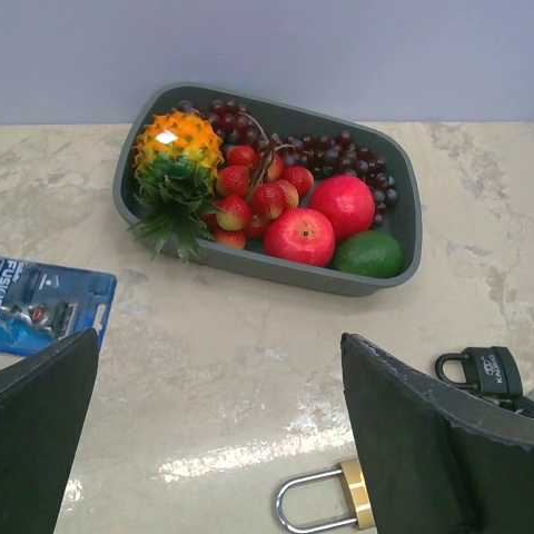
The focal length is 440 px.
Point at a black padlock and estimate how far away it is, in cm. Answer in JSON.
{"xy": [491, 369], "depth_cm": 46.8}
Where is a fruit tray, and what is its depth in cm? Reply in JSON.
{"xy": [277, 117], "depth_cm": 58.8}
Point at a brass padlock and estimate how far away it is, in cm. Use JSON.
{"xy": [354, 484], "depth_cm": 39.0}
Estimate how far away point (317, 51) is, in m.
0.58
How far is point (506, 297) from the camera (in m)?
0.56
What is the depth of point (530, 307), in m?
0.56
